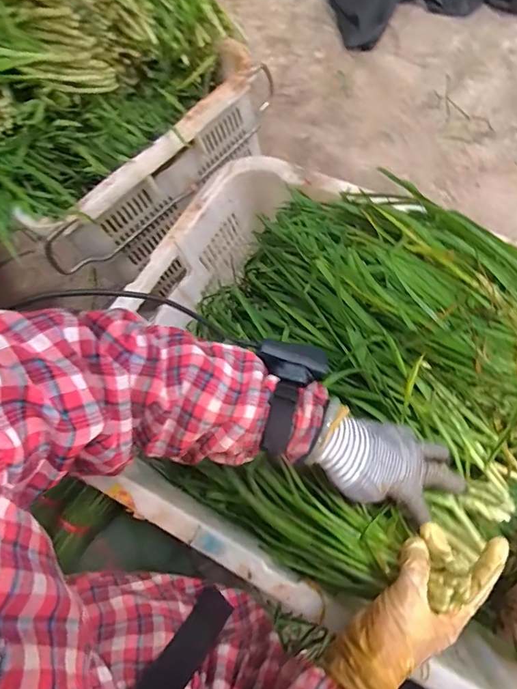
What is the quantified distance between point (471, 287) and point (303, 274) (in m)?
0.230

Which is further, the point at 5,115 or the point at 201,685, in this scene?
the point at 5,115

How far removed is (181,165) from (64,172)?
0.177 meters

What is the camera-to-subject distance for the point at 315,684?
284mm

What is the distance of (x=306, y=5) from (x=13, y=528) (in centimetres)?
156.7

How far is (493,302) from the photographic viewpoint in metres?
0.436

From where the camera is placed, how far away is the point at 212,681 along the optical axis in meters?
0.375

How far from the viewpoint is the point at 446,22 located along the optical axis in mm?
1182

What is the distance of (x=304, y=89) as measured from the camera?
4.099 ft

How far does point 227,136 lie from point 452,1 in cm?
100.9

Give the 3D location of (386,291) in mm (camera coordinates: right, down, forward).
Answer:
(163, -66, 504)

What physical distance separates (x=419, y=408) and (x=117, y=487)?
0.347m

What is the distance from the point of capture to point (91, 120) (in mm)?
696

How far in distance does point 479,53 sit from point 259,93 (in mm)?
784

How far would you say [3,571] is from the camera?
218 mm

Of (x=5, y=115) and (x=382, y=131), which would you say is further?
(x=382, y=131)

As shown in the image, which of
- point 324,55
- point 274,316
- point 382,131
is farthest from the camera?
point 324,55

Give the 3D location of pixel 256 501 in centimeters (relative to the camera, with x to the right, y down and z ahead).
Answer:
(0.4, 15.9, 44.2)

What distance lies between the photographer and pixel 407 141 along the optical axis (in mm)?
981

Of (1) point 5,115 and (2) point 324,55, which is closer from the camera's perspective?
(1) point 5,115

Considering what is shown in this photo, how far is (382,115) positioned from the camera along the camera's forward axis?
1.074 m

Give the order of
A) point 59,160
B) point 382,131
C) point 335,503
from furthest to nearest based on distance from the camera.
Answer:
point 382,131, point 59,160, point 335,503

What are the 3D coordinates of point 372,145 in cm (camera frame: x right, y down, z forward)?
(30.5, -51.9, 105.7)
